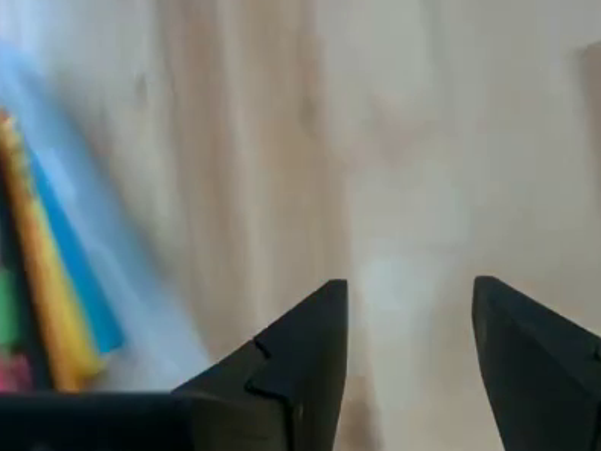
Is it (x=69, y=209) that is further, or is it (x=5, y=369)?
(x=5, y=369)

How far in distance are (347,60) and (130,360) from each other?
0.153 m

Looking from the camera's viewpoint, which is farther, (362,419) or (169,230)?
(169,230)

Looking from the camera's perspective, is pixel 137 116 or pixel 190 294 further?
pixel 137 116

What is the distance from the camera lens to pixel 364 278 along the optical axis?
178 millimetres

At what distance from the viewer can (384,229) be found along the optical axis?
0.572ft

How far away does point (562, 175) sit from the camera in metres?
0.145

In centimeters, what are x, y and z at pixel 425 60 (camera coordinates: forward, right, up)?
(16.9, 4.4, 5.8)

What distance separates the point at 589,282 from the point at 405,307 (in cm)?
6.0

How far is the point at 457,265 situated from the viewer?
0.161 metres

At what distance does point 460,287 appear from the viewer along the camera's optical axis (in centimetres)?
16.0

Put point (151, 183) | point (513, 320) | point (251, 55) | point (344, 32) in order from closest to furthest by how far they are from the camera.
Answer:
1. point (513, 320)
2. point (344, 32)
3. point (251, 55)
4. point (151, 183)

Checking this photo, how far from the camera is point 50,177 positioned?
0.694 feet

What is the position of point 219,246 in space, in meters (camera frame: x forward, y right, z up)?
(0.211, -0.033, -0.008)

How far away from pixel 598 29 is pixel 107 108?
213 millimetres

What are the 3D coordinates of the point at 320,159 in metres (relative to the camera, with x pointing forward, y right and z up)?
(0.189, 0.008, 0.025)

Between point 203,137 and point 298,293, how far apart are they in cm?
8.0

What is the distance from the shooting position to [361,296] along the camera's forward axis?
178mm

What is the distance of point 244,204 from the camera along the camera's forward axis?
206 millimetres

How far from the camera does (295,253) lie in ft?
0.632

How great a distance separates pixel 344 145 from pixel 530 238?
0.074m

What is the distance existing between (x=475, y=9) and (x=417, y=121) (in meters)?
0.042

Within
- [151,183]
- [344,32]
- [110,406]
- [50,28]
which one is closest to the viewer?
[110,406]
